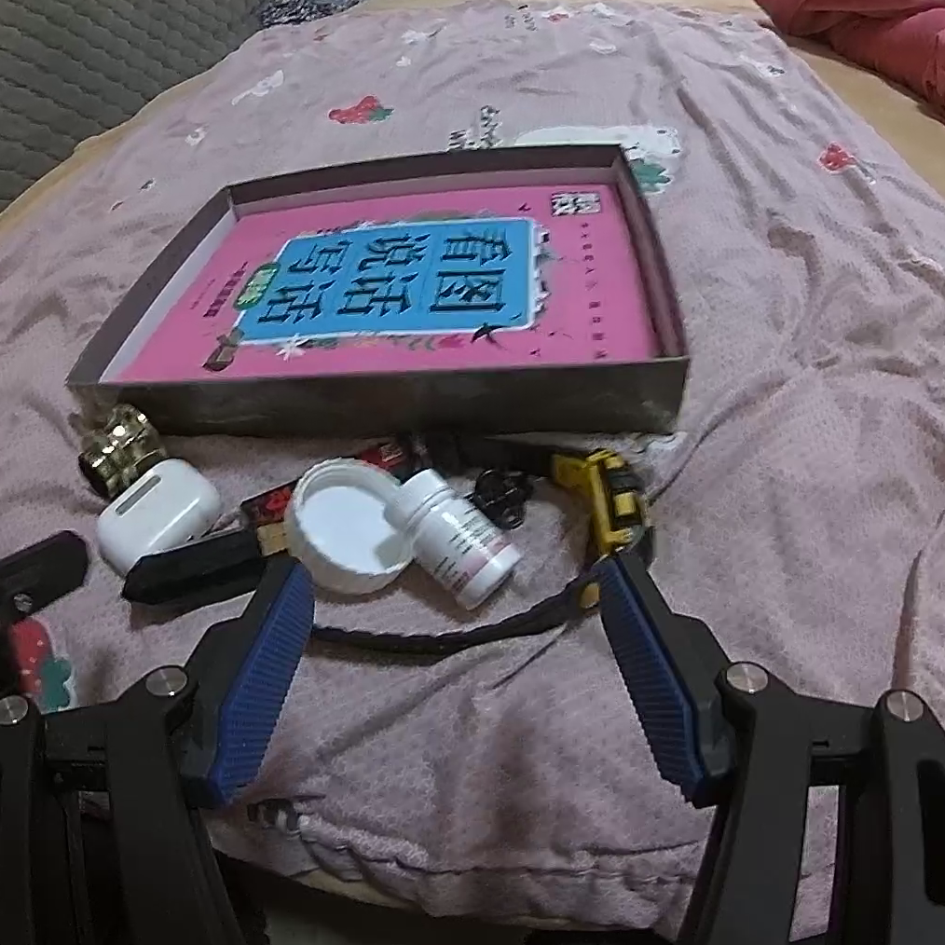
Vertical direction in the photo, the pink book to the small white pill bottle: down.
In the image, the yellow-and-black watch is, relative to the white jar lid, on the right.
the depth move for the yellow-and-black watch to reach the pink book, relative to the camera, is farther
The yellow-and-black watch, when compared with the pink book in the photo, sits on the right.
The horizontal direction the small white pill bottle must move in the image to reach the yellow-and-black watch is right.
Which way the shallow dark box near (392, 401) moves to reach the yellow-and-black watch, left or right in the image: right.
